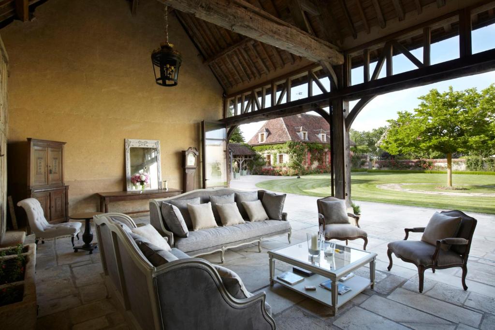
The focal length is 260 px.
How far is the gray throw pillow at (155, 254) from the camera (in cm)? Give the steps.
Edge pixels: (138, 242), (177, 260)
Real span ≈ 28.6 cm
Span in the image = √((177 − 138)² + (260 − 242)²) = 43 px
Distance from the camera = focal length × real span / span in the image = 260 × 28.6 / 43 = 172.9 cm
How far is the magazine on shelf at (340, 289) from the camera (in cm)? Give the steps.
Edge pixels: (319, 284), (350, 290)
Real span ≈ 35.8 cm
Span in the image = √((350 − 319)² + (290 − 284)²) = 32 px
Distance from the camera = focal length × real span / span in the image = 260 × 35.8 / 32 = 290.9 cm
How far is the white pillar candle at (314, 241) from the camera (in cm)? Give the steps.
Edge pixels: (314, 234), (314, 250)
Real span ≈ 20.1 cm
Span in the image = 250 − 234 = 16 px
Distance from the camera = focal length × real span / span in the image = 260 × 20.1 / 16 = 326.6 cm
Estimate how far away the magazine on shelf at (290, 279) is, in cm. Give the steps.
Edge pixels: (276, 277), (304, 279)
Real span ≈ 33.8 cm
Span in the image = √((304 − 276)² + (279 − 277)²) = 28 px
Distance from the camera = focal length × real span / span in the image = 260 × 33.8 / 28 = 313.9 cm
